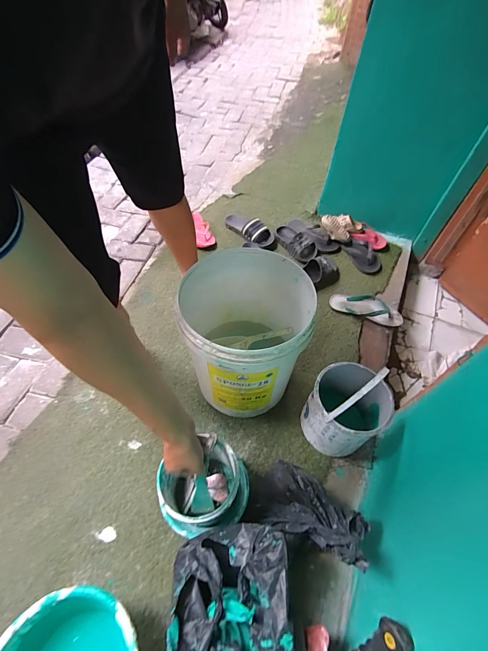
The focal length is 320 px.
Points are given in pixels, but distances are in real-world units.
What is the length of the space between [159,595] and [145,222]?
4.549 ft

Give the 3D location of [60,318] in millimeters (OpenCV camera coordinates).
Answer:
(-192, -7, 331)

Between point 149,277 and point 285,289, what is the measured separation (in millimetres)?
651

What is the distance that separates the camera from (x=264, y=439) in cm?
87.2

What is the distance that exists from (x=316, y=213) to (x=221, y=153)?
95.0cm

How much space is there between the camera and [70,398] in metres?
0.938

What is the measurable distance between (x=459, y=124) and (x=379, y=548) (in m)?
1.388

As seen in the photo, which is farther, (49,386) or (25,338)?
(25,338)

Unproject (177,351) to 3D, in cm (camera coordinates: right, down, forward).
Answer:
(-21.7, 8.4, 103.6)

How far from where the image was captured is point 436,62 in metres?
1.135

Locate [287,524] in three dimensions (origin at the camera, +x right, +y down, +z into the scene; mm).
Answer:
(90, 410, 655)

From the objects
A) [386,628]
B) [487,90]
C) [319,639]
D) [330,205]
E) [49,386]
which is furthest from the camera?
[330,205]

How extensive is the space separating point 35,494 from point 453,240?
1660 millimetres

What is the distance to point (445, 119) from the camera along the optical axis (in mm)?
1176

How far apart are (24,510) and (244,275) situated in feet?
2.571

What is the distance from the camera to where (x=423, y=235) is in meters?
1.382

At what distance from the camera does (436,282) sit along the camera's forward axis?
1.413 m

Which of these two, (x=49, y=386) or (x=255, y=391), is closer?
(x=255, y=391)

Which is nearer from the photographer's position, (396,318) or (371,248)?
(396,318)

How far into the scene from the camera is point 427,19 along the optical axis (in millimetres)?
1116

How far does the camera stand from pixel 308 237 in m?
1.354

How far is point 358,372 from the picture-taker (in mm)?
811

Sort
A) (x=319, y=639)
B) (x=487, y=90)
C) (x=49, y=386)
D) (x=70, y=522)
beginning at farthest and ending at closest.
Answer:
1. (x=487, y=90)
2. (x=49, y=386)
3. (x=70, y=522)
4. (x=319, y=639)
